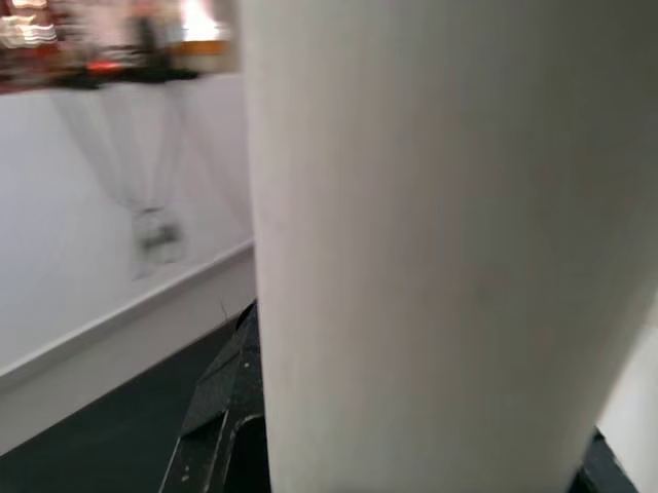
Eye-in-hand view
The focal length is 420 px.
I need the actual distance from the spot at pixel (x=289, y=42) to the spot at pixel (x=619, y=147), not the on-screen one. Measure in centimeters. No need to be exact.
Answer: Roughly 3 cm in a straight line.
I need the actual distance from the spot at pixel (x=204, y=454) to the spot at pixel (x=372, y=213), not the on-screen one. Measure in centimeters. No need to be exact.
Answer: Roughly 4 cm in a straight line.
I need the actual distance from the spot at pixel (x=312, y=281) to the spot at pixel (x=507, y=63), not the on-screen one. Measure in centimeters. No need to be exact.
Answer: Roughly 3 cm in a straight line.
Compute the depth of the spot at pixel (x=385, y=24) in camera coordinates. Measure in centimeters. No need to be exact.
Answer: The depth is 4 cm.
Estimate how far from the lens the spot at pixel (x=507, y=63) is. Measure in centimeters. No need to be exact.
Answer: Roughly 4 cm.
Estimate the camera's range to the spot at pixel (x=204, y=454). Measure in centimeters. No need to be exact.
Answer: Maybe 6 cm.
